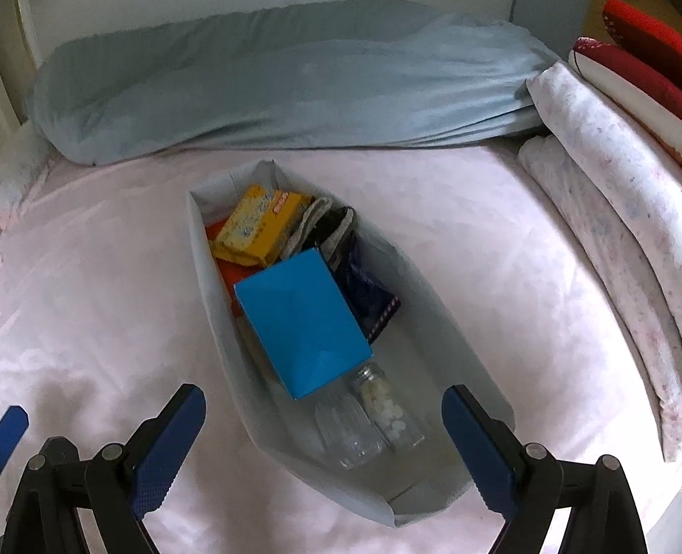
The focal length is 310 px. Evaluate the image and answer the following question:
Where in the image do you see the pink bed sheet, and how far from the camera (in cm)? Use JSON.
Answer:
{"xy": [96, 305], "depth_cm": 29.1}

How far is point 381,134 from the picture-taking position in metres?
0.49

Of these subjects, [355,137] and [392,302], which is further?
[355,137]

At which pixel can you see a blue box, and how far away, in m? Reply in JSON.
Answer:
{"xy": [302, 320], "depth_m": 0.202}

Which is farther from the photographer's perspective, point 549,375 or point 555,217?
point 555,217

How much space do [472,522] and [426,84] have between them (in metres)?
0.61

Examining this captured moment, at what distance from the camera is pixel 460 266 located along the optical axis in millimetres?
344

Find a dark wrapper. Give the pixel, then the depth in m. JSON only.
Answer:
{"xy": [369, 295], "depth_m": 0.261}

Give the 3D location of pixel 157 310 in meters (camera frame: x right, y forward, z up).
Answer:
(-0.200, 0.292, -0.033)

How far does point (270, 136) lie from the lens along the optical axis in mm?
476

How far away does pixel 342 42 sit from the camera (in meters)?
0.43

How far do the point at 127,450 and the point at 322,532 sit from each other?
196 mm

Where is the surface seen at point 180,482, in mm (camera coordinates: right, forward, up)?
(-136, 192, -174)

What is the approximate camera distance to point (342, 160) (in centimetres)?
46.1

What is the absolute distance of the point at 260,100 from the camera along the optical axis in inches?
18.09

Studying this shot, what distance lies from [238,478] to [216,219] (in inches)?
11.24

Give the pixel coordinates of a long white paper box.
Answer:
(225, 325)

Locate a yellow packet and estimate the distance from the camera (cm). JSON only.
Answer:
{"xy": [257, 228], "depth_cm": 29.7}

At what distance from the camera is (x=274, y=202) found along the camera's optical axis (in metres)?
0.31

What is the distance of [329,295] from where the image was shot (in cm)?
20.9

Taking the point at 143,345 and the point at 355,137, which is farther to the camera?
the point at 355,137

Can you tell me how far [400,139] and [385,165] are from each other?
82mm
